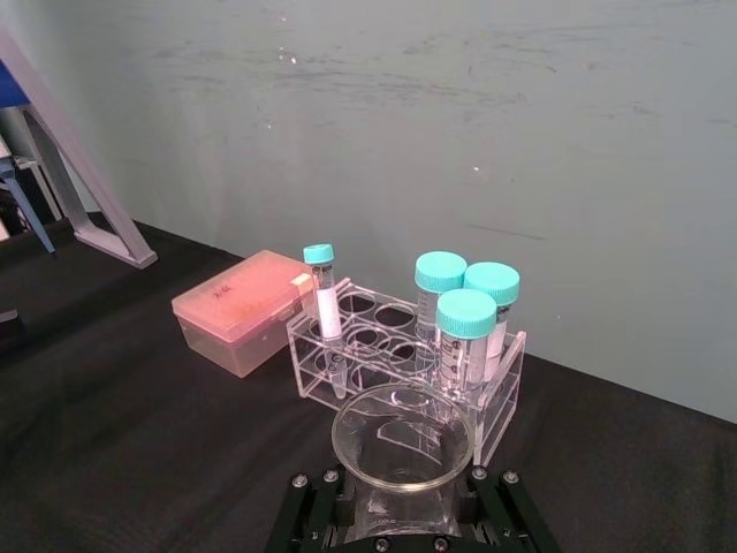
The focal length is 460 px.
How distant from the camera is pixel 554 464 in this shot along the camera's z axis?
1.008 ft

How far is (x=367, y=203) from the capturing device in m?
0.79

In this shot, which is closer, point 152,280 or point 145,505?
point 145,505

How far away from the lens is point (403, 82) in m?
0.64

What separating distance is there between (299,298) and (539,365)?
0.22m

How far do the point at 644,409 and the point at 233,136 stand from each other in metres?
0.83

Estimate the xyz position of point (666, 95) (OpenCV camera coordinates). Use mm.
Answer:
(320, -196, 482)

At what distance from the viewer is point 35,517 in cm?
29.8

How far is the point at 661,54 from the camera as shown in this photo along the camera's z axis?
46.8cm

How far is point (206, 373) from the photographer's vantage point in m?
0.40

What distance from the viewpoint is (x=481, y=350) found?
26.5 cm

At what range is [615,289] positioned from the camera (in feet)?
2.01

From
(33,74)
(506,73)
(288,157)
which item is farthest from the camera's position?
(288,157)

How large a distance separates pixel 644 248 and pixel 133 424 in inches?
23.39

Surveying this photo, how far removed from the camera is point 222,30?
0.79 m

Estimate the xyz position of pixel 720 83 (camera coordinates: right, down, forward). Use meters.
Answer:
(0.355, -0.196, 0.454)

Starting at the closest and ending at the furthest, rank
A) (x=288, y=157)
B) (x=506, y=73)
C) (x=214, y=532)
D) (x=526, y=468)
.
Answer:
(x=214, y=532)
(x=526, y=468)
(x=506, y=73)
(x=288, y=157)

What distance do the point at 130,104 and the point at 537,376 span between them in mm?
1084

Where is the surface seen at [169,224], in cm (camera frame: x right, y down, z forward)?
(-53.0, -14.4, 121.0)

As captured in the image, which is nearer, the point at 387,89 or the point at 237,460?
the point at 237,460

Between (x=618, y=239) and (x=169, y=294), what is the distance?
55.5cm

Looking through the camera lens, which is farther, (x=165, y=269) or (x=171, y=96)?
(x=171, y=96)

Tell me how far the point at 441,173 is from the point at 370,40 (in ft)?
0.70
